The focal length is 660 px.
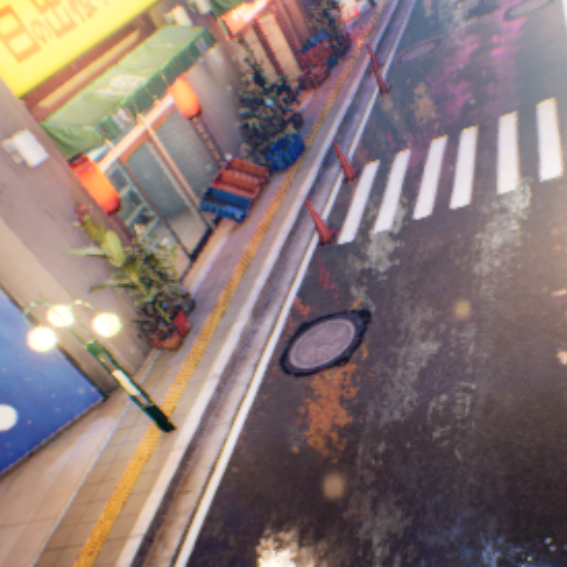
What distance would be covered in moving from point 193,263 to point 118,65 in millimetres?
3774

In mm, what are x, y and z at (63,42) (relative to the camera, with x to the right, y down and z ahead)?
(-3472, -3861, 12679)

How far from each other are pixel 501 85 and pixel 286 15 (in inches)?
367

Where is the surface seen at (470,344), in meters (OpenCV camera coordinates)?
(2.36, 0.77, 8.01)

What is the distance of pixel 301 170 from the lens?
15791mm

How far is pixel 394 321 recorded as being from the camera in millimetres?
9297

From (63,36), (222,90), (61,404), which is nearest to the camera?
(61,404)

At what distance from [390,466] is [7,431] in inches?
249

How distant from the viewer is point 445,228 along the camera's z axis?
10730mm

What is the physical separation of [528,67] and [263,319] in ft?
28.3

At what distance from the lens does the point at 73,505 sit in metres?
9.20

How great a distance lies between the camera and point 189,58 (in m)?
14.3

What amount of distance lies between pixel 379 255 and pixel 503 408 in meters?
4.71

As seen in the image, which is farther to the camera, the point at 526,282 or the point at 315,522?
the point at 526,282

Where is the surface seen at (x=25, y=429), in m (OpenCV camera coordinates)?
(-3.80, 2.30, 10.73)

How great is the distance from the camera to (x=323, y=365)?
930 cm

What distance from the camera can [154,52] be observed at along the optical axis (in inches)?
566

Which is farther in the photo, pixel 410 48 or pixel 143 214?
pixel 410 48

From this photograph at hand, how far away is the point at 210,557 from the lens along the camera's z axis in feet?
24.0

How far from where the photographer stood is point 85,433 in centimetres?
1070

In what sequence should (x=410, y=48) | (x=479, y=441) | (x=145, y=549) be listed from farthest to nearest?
(x=410, y=48), (x=145, y=549), (x=479, y=441)

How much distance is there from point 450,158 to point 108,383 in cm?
742

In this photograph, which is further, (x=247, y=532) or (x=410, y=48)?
(x=410, y=48)
